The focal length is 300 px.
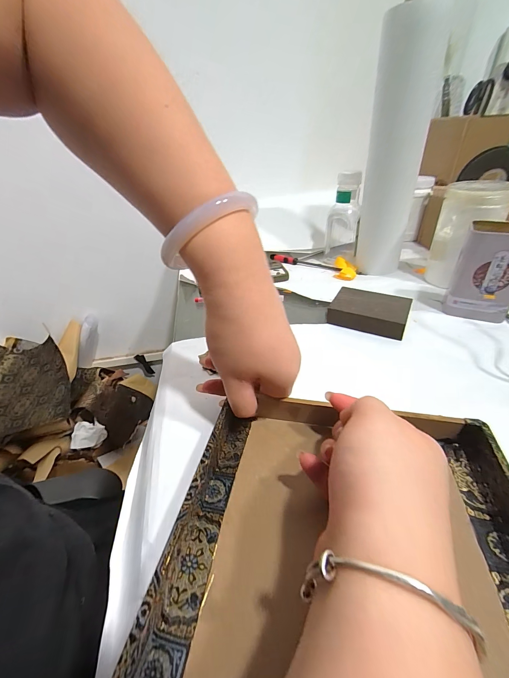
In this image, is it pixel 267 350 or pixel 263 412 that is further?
pixel 263 412

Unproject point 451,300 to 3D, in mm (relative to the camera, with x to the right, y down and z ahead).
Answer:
(267, -53, 406)

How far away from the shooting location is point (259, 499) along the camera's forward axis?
218 millimetres

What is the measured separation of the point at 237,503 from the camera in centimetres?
21.6

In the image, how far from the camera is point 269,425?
0.895 feet

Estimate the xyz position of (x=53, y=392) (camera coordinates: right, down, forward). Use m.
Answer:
(-0.489, 0.131, 0.732)

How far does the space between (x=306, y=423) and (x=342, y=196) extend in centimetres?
42.8

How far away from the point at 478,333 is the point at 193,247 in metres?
0.374

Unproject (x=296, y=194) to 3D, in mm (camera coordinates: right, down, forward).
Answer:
(103, -359, 745)

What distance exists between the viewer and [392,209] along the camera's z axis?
563 mm

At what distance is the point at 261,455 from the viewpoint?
9.74 inches

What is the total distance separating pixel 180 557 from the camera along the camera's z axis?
183 millimetres

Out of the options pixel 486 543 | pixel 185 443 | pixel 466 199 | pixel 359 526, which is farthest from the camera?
pixel 466 199

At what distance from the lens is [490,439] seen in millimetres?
219

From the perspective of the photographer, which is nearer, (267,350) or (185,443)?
(267,350)

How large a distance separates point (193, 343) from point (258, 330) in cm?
18.7

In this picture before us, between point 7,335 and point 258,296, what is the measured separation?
3.023 ft

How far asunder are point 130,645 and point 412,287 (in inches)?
20.74

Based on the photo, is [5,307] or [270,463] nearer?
[270,463]

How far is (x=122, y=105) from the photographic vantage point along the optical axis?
197mm

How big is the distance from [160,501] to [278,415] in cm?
11.7

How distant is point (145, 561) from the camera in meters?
0.196

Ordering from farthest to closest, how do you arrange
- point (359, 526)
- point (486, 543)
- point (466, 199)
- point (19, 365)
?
point (19, 365)
point (466, 199)
point (486, 543)
point (359, 526)
